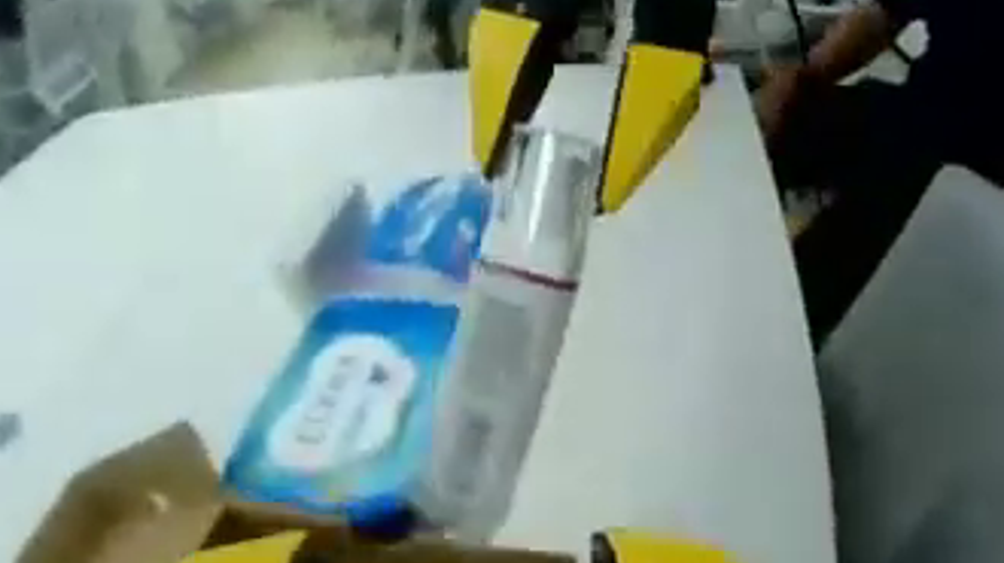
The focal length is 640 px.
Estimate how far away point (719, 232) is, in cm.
49.7
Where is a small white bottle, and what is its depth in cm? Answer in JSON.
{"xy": [524, 287], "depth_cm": 17.0}
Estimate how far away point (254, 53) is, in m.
4.093
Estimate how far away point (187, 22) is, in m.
4.226
